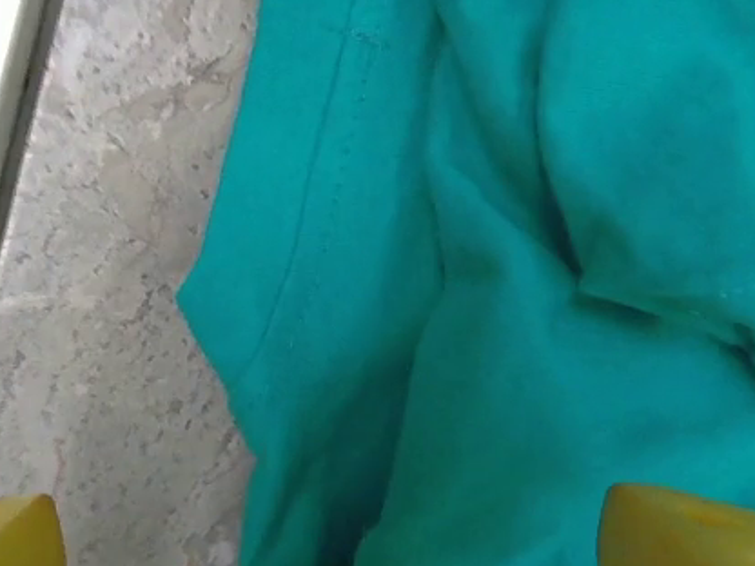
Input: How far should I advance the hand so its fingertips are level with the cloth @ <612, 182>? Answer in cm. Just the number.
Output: 4.2
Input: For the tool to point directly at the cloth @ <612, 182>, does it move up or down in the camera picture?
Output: up
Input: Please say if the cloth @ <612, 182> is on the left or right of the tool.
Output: right
